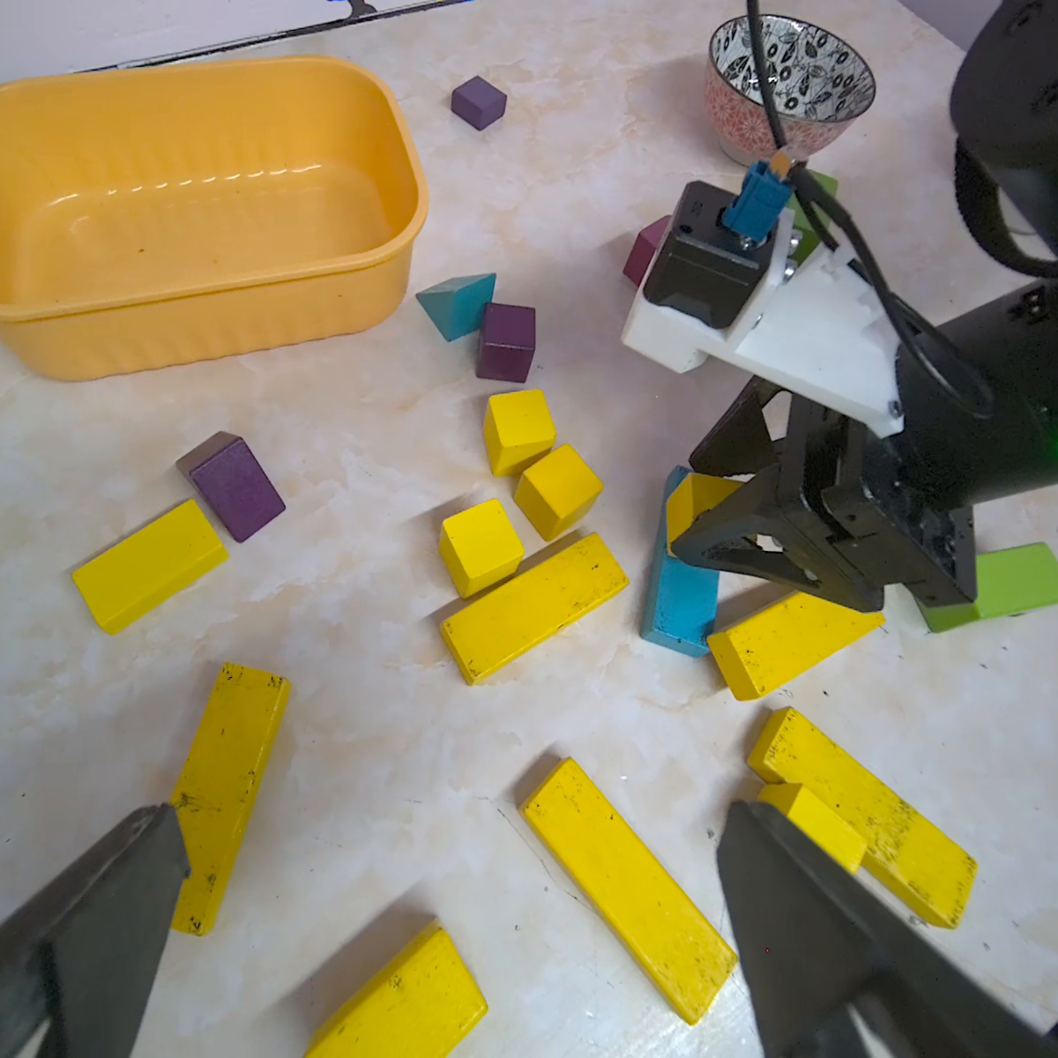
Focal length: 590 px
Q: For the yellow bar at column 219, row 784 and the yellow cube at column 560, row 487, whose distance to the camera is larger?
A: the yellow bar
B: the yellow cube
A: B
Q: I'm wondering whether the yellow cube at column 560, row 487 is less wide than 2 centimetres.
A: Yes
B: No
A: B
Q: I'm curious how wide the yellow block at column 660, row 923 is.
A: 1.9 centimetres
B: 3.0 centimetres
C: 7.2 centimetres
D: 4.6 centimetres
A: B
